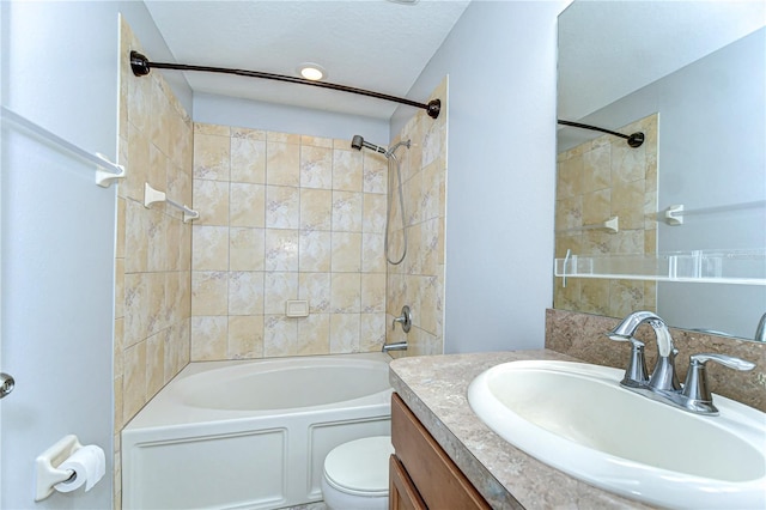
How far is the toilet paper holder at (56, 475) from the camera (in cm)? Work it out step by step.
Endpoints: (75, 435), (35, 501)
Actual size ≈ 20.0 cm
Size in pixels = √((75 - 35)² + (501 - 435)²) = 77 px
Focal length ≈ 330 px
Depth = focal length × actual size / size in pixels = 330 × 20.0 / 77 = 85.7 cm
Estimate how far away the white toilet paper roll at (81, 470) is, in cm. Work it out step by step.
Endpoints: (56, 491), (103, 450)
Actual size ≈ 17.5 cm
Size in pixels = √((103 - 56)² + (491 - 450)²) = 62 px
Depth = focal length × actual size / size in pixels = 330 × 17.5 / 62 = 93.1 cm
